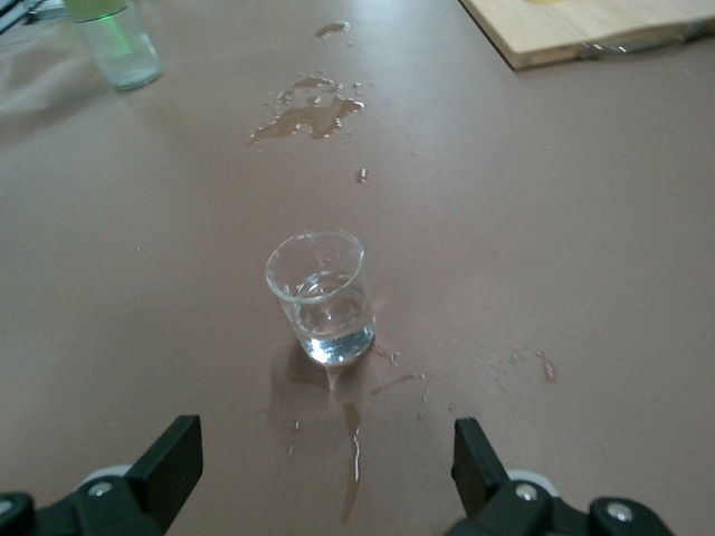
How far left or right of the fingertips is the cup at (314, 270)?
Approximately 18 mm left.
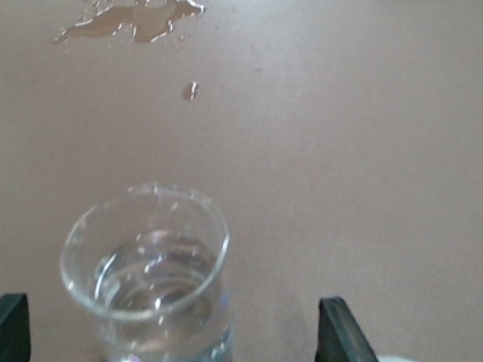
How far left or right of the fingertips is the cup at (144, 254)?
Approximately 16 mm left.
